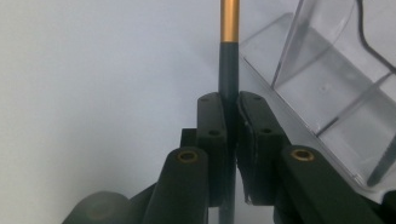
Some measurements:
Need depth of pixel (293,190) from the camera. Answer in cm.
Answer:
6.2 cm
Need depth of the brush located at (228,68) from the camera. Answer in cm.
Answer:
9.2 cm
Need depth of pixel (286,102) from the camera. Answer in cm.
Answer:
16.9 cm
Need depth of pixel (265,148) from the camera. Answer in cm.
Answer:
7.5 cm
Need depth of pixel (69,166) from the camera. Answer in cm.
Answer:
17.5 cm
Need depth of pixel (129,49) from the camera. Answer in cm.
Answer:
20.2 cm
